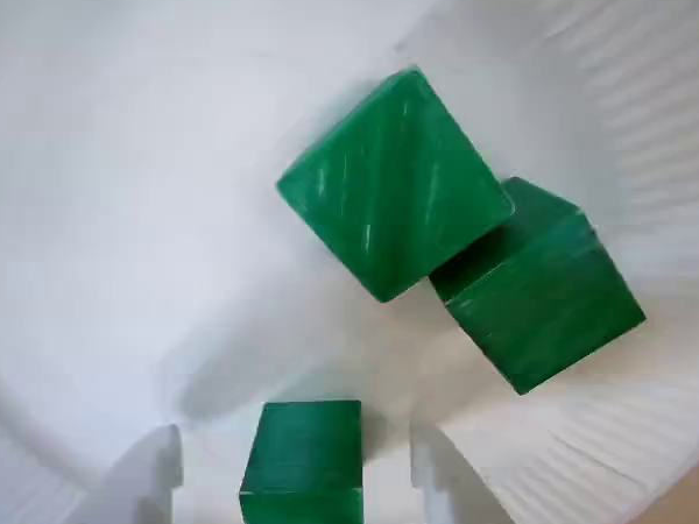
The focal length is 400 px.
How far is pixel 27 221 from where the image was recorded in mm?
77

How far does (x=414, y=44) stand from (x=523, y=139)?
2.7 cm

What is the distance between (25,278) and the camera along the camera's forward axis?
0.266 ft

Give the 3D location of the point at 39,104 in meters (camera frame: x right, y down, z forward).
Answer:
(-0.057, -0.029, 0.071)

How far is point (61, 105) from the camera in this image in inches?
2.82

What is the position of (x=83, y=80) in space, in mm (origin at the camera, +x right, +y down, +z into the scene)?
(-48, -32, 71)

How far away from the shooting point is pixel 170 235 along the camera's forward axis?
0.081 metres

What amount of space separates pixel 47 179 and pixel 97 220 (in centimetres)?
1.1

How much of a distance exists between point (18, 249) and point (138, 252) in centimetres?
2.5

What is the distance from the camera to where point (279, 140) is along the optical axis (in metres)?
0.077

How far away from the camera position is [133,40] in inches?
2.74

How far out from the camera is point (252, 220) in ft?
0.268

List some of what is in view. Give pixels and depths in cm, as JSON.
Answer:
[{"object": "white plate", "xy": [97, 158], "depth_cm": 7.5}]

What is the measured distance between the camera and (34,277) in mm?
81

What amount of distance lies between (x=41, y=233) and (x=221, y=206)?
0.038 metres
